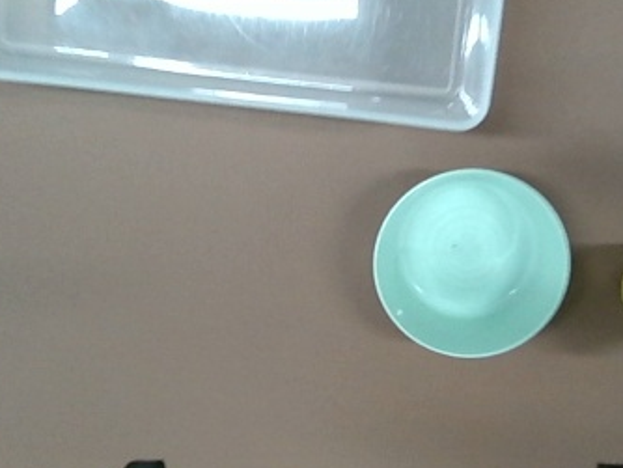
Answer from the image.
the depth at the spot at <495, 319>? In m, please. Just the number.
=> 0.471
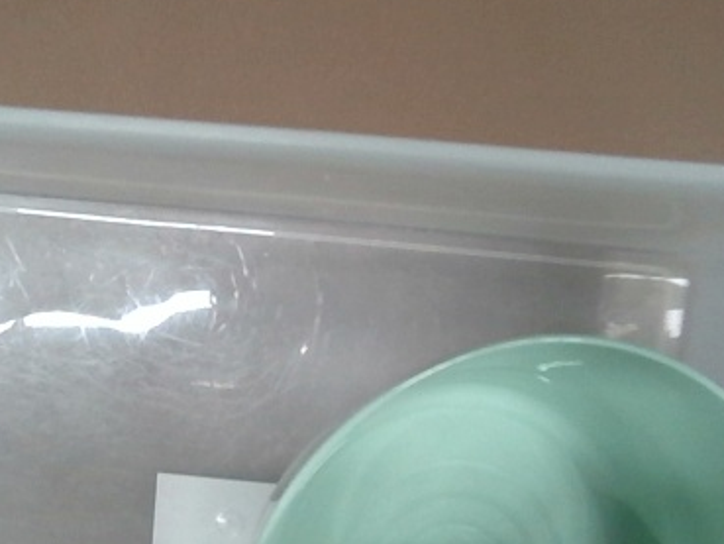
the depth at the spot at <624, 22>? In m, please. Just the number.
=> 0.272
